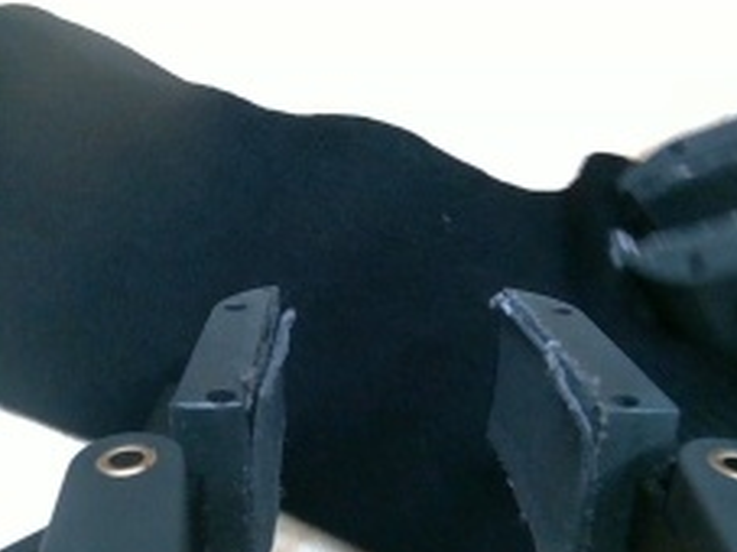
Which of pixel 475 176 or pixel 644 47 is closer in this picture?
pixel 475 176

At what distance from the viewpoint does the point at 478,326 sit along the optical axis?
0.375 ft

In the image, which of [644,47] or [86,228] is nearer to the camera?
[86,228]

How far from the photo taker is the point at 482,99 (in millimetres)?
173

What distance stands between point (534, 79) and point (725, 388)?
0.094 meters

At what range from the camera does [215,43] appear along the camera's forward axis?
0.173 m

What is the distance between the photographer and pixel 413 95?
0.559 feet

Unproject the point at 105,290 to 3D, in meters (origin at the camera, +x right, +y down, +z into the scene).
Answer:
(-0.040, 0.002, 0.106)

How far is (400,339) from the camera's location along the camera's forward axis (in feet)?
0.367

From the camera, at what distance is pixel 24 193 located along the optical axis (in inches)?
4.49

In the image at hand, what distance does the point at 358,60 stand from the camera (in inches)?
6.92

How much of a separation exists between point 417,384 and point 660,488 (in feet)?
0.140

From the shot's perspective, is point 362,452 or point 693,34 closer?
point 362,452

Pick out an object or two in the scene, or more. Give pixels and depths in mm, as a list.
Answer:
- sock [365,245]: 128 mm

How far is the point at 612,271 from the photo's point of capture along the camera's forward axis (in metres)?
0.123

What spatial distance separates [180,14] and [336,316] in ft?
0.343

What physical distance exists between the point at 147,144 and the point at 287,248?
0.035 m

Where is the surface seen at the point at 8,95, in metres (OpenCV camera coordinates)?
(-0.066, -0.033, 0.127)
